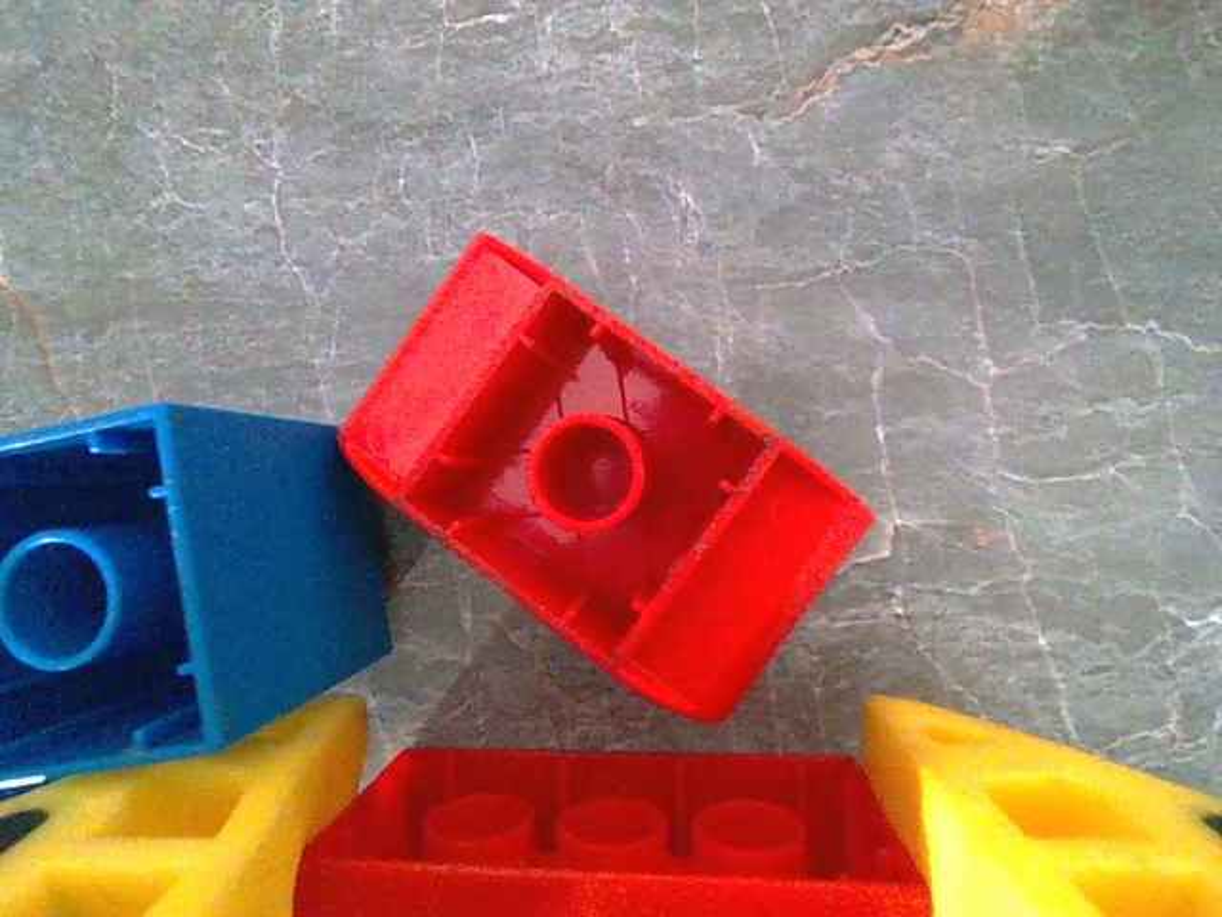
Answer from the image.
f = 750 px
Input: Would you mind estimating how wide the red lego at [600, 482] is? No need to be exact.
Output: About 32 millimeters.
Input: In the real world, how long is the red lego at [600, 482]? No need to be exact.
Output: About 57 millimeters.
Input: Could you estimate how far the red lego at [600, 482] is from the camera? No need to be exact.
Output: About 87 millimeters.
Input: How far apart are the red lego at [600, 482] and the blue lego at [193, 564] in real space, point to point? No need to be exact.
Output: About 42 millimeters.
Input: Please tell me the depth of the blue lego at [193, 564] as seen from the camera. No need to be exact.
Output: About 67 millimeters.
